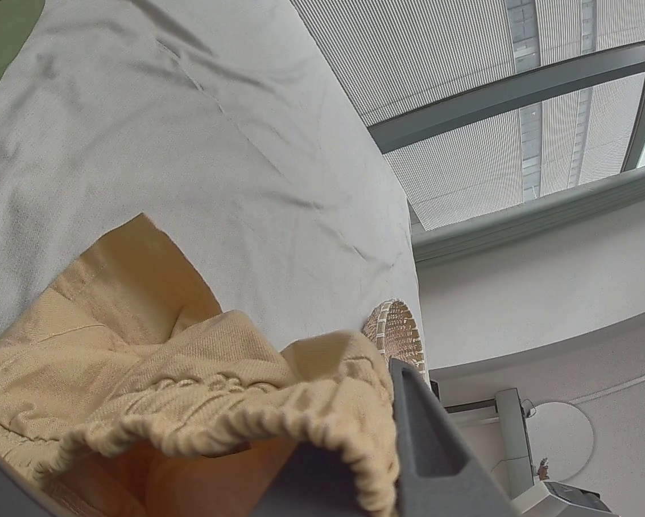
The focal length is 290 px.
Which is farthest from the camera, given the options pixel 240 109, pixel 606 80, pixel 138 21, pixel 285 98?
pixel 606 80

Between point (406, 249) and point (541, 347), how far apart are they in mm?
1214

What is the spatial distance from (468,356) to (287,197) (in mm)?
1773

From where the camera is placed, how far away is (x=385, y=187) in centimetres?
123.1

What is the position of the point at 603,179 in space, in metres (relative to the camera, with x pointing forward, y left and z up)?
(1.321, -1.802, 0.448)

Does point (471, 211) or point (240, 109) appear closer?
point (240, 109)

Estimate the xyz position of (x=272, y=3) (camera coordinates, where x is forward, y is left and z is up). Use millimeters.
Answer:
(638, 170, 694)

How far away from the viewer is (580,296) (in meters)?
1.467

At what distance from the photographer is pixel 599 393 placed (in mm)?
1613

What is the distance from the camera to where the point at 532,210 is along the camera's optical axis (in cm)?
155.6

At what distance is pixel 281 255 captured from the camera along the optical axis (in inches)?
19.39

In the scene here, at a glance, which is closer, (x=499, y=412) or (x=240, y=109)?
(x=240, y=109)

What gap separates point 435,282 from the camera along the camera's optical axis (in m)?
2.090

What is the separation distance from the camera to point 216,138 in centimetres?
40.0

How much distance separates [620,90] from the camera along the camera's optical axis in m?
0.892

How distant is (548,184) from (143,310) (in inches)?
82.44

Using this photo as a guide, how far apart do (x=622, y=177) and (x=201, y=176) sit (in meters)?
2.295

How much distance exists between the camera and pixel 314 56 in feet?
2.759

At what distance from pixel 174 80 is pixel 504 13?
1.282 meters

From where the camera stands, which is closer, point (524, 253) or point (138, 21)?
point (138, 21)

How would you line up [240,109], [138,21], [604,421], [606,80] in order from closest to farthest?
[138,21]
[240,109]
[606,80]
[604,421]

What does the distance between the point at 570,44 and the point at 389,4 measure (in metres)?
0.897

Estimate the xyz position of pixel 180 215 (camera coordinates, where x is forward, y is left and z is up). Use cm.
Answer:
(33.4, 16.8, 4.6)
